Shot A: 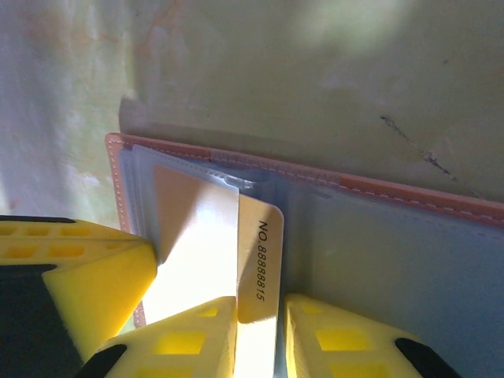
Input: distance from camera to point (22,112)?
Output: About 190 millimetres
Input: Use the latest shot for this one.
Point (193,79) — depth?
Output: About 95 millimetres
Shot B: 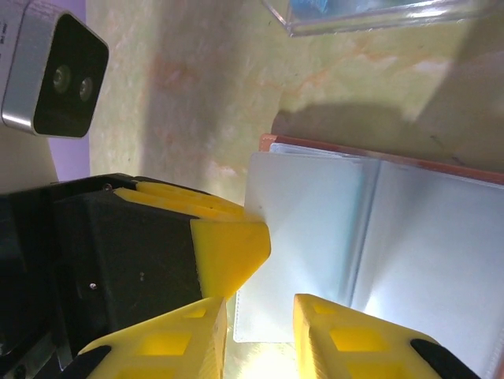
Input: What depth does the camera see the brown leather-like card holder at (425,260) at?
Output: About 128 millimetres
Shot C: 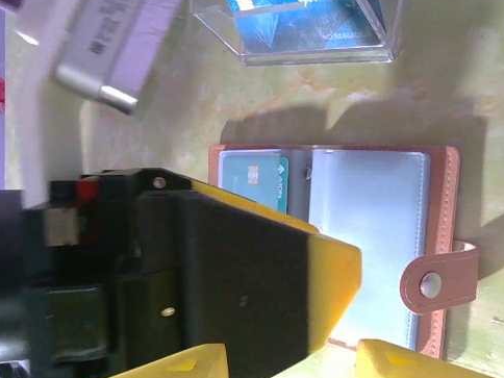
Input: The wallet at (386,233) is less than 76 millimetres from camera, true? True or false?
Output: False
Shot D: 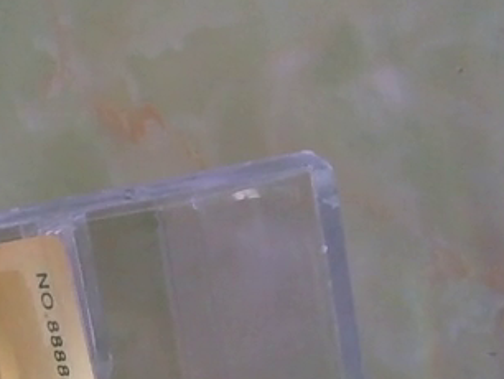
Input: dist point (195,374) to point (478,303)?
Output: About 67 millimetres
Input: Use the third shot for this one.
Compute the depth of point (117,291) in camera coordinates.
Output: About 106 millimetres
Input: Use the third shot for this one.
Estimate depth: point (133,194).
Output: About 124 millimetres
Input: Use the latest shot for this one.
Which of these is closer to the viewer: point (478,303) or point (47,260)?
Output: Point (47,260)
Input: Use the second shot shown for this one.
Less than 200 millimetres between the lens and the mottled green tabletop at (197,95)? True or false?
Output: False
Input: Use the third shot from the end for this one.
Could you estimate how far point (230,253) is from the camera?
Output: About 109 millimetres
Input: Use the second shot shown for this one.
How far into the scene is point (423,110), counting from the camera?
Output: About 135 millimetres
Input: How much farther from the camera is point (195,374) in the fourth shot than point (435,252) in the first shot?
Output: 78 millimetres
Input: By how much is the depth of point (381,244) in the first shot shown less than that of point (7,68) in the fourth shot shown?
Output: 68 millimetres
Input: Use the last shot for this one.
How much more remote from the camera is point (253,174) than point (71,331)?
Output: About 61 millimetres
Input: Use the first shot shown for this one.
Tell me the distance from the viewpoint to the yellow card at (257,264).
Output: About 86 millimetres
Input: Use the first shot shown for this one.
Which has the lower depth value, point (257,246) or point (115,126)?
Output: Point (257,246)
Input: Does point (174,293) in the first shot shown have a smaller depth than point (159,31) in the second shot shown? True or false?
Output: True
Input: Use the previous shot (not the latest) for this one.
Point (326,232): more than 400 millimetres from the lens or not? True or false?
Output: False
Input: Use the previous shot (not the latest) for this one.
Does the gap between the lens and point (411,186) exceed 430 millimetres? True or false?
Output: False
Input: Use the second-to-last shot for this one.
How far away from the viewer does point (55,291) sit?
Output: About 99 millimetres
